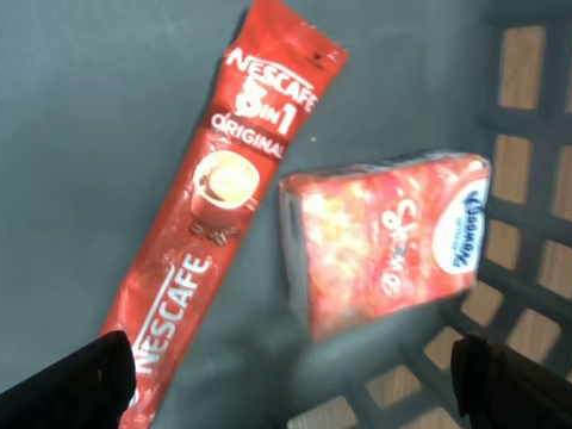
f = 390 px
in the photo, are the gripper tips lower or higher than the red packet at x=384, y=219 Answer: lower
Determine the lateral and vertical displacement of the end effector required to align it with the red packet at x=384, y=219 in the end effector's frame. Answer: 1.1 in to the right; 0.6 in up
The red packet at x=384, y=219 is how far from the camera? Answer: 5.0 in
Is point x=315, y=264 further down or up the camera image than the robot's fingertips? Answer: up
